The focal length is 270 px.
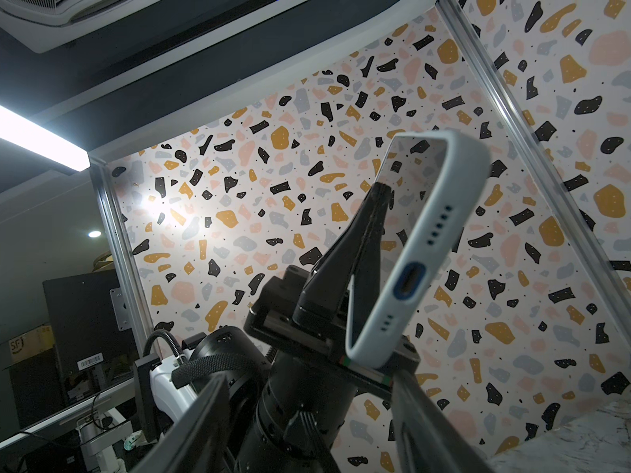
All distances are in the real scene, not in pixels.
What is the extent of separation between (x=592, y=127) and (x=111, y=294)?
1195 mm

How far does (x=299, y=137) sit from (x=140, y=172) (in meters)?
0.45

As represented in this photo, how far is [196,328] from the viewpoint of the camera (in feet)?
2.15

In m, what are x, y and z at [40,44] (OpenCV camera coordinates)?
(-1.453, -0.945, 1.368)

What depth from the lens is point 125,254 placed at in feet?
2.18

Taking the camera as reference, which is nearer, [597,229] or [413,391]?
[413,391]

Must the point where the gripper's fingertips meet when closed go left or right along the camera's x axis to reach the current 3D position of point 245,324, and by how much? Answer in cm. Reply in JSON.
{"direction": "left", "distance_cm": 3.8}

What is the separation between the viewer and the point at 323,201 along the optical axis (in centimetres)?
69.8

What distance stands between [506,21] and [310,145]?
512mm

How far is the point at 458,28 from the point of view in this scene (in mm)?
696

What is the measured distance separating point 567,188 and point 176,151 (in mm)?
984

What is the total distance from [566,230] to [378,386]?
28.95 inches

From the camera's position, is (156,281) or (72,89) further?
(72,89)

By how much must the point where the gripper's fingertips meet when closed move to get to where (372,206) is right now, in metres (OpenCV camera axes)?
(0.033, -0.066, 0.057)

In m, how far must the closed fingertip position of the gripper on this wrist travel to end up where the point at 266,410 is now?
0.09

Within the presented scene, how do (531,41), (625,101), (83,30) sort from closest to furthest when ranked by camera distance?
(625,101) → (531,41) → (83,30)

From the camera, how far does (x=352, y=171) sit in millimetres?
706

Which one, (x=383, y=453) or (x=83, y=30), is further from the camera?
(x=83, y=30)

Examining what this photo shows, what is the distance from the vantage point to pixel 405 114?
2.340ft

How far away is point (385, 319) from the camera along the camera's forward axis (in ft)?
0.25

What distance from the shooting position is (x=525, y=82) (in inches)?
24.27

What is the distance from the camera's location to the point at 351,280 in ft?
0.48

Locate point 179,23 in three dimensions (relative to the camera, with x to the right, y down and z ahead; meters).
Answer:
(-0.841, -1.227, 1.616)

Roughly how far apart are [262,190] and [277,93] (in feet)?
0.90

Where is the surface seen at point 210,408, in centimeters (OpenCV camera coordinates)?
(-3.0, 4.5, 7.5)

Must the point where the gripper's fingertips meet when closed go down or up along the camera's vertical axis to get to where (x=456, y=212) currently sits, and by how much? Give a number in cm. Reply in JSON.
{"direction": "up", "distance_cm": 5.5}

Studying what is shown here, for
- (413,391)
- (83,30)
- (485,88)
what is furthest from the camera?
(83,30)
